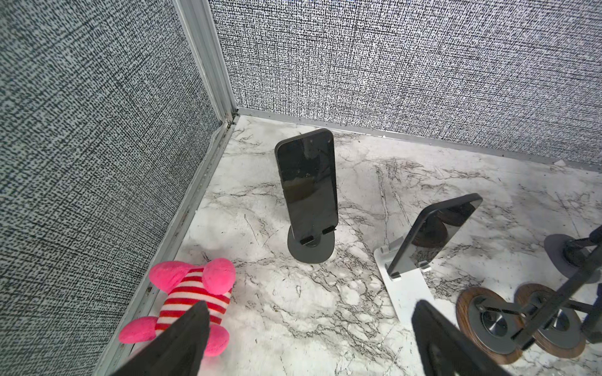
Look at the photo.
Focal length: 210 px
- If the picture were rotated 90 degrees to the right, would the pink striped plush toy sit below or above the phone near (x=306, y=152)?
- Above
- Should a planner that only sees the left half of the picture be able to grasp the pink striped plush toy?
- Yes
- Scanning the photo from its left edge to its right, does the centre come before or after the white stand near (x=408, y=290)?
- Before
